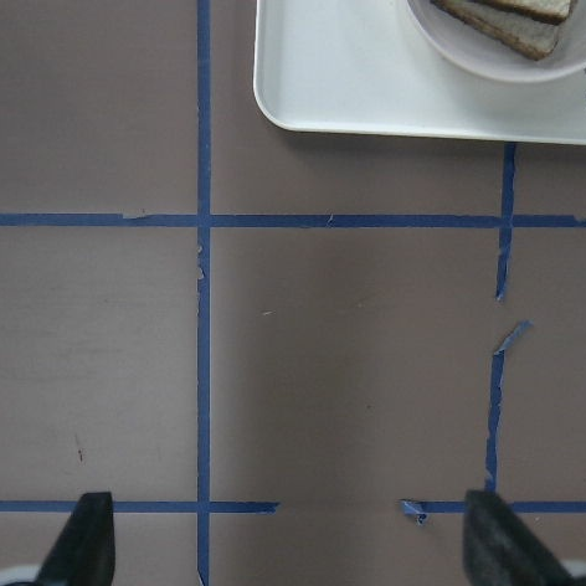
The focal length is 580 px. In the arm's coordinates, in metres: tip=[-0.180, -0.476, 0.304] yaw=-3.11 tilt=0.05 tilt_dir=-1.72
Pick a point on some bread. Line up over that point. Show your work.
Bread: at (531, 37)
Spot straight below the gripper: (254, 345)
Error right in the image ≈ 0.208 m
Error up in the image ≈ 0.231 m
Image right, in the arm's axes = (cos(yaw), sin(yaw)) = (cos(-3.11), sin(-3.11)) = (-1.000, -0.032)
Image up, in the arm's axes = (-sin(yaw), cos(yaw)) = (0.032, -1.000)
Move = error right * image right + error up * image up = 0.208 * (-1.000, -0.032) + 0.231 * (0.032, -1.000) = (-0.201, -0.238) m
Goal = tip + move = (-0.180, -0.476) + (-0.201, -0.238) = (-0.381, -0.714) m
Distance to move = sqrt((-0.201)^2 + (-0.238)^2) = 0.312 m
Lined up to begin with (within 0.02 m)? 0.312 >= 0.02, so no
